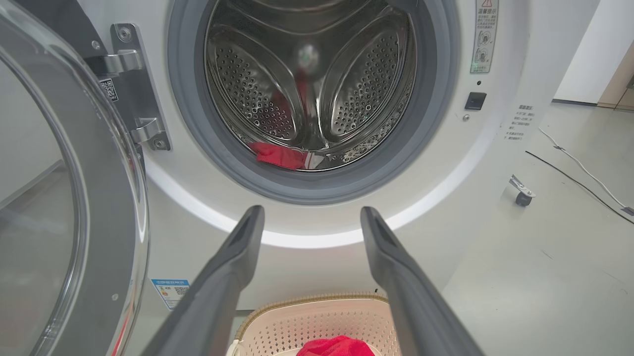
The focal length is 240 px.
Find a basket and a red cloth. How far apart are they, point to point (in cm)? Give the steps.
Basket: pixel (293, 322), depth ~ 39.6 cm
Red cloth: pixel (280, 156), depth ~ 37.4 cm
Gap across the image ~ 27.0 cm
Depth gap = 39.6 - 37.4 = 2.2 cm
Distance = sqrt(gap across the image**2 + depth gap**2) = sqrt(27.0**2 + 2.2**2) = 27.1 cm
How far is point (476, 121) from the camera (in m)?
0.297
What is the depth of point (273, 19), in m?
0.523
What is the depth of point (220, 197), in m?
0.341
